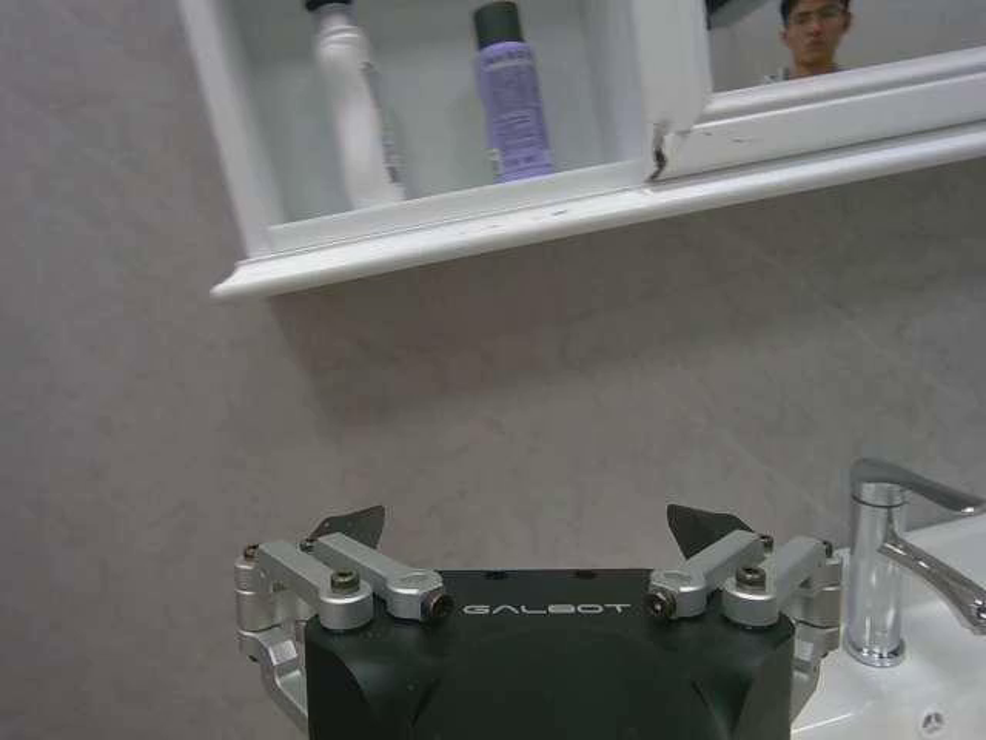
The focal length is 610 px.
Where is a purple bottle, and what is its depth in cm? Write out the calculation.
Position in the image: (504, 65)
Edge pixels: (481, 95), (538, 85)
Size in the image = √((538 - 481)² + (95 - 85)²) = 58 px
Real size ≈ 4.0 cm
Depth = focal length · real size / size in the image = 610 · 4.0 / 58 = 42.1 cm
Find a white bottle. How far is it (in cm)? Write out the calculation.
Position in the image: (364, 137)
Edge pixels: (330, 106), (378, 95)
Size in the image = √((378 - 330)² + (106 - 95)²) = 49 px
Real size ≈ 3.4 cm
Depth = focal length · real size / size in the image = 610 · 3.4 / 49 = 42.3 cm
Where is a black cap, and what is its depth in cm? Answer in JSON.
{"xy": [498, 30], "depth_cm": 41.7}
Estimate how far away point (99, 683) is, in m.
0.550
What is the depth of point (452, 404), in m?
0.539
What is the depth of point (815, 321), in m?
0.572
